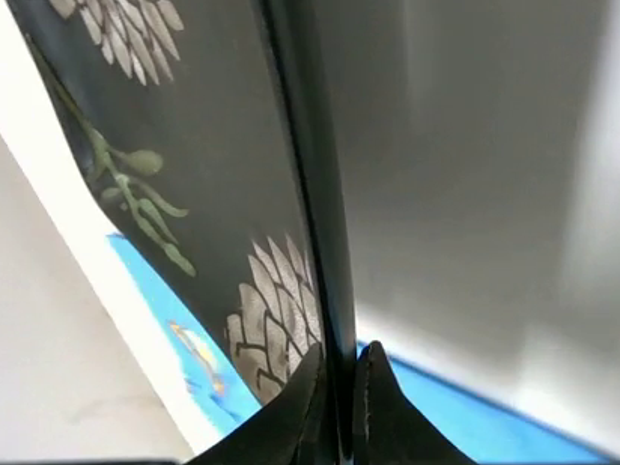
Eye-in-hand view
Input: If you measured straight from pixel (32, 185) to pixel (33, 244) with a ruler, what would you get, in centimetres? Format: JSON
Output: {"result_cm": 6.8}
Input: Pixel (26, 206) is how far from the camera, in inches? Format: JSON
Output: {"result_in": 17.8}
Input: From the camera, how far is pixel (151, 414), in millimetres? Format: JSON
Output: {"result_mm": 583}
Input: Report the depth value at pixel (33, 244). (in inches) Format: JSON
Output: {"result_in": 18.3}
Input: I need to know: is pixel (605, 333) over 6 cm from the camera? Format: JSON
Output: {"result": true}
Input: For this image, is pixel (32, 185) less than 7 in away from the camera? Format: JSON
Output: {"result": false}
